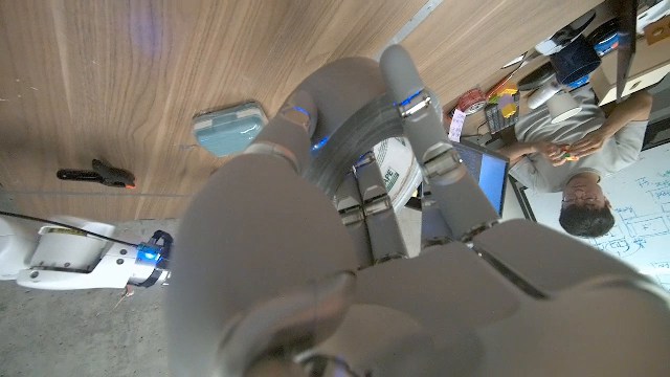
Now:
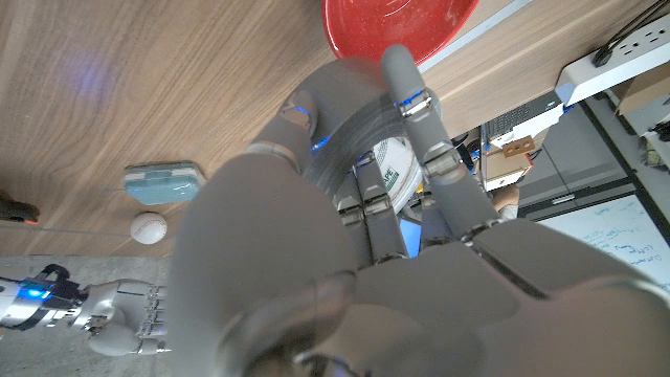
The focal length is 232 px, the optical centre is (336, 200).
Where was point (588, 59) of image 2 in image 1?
out of view
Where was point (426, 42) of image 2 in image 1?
out of view
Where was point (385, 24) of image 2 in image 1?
out of view
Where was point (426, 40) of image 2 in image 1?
out of view
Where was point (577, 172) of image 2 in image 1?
out of view
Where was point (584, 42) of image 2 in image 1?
out of view
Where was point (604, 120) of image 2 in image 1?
out of view
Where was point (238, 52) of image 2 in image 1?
out of view
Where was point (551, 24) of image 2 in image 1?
out of view
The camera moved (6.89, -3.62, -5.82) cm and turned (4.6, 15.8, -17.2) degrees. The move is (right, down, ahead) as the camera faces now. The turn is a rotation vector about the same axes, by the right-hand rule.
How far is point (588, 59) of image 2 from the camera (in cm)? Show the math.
Same point in image 1: out of view, so can't triangulate
Estimated depth ≈ 41.8 cm
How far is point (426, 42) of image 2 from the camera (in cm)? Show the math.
Same point in image 1: out of view, so can't triangulate
Estimated depth ≈ 26.9 cm
